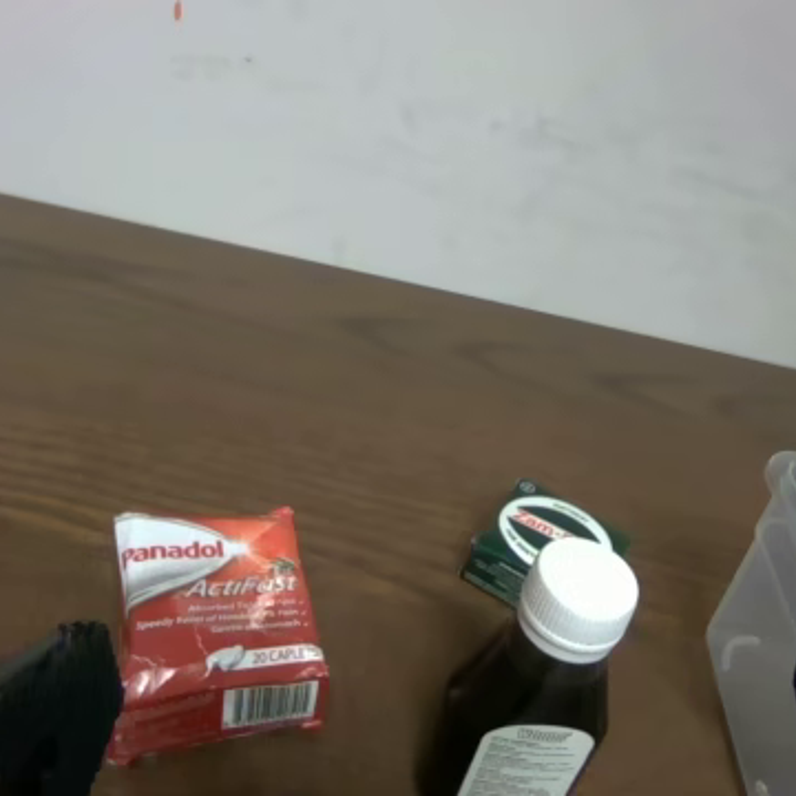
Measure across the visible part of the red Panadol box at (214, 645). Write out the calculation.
Real size ≈ 8.1 cm
Endpoints: (209, 519), (218, 740)
Size in the image = √((218 - 209)² + (740 - 519)²) = 221 px
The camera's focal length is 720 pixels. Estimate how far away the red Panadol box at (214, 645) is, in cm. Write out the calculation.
Depth = focal length · real size / size in the image = 720 · 8.1 / 221 = 26.4 cm
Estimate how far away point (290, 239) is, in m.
0.595
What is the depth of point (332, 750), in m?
0.257
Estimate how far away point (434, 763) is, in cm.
24.6
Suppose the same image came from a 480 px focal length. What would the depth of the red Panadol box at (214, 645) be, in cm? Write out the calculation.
Depth = focal length · real size / size in the image = 480 · 8.1 / 221 = 17.6 cm
